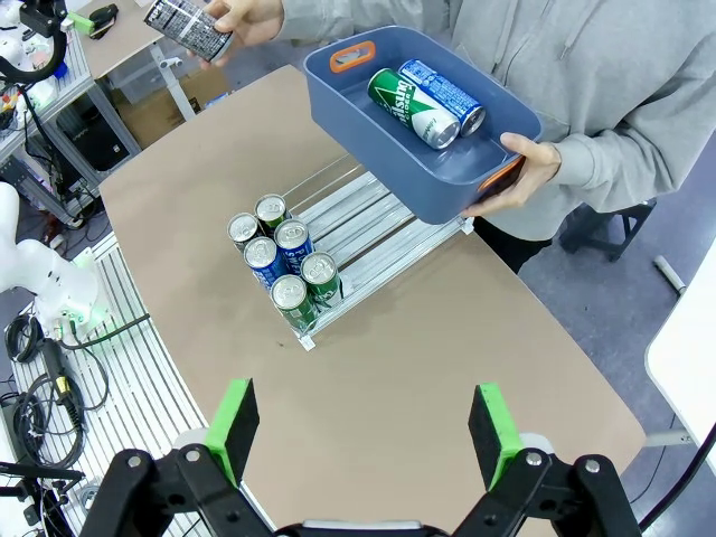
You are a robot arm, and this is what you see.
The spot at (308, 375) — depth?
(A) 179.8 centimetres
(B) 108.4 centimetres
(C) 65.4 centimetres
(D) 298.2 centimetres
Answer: (C) 65.4 centimetres
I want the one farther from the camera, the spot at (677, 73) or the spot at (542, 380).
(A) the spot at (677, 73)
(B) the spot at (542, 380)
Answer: (B) the spot at (542, 380)
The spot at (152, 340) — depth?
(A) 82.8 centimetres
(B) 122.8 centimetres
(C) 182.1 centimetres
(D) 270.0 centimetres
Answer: (A) 82.8 centimetres
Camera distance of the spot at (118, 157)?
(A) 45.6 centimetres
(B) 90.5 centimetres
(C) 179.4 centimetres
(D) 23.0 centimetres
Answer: (C) 179.4 centimetres
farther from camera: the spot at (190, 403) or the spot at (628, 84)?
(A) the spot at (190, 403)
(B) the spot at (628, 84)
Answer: (A) the spot at (190, 403)
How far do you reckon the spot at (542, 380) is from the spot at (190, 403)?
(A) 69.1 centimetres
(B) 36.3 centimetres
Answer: (A) 69.1 centimetres
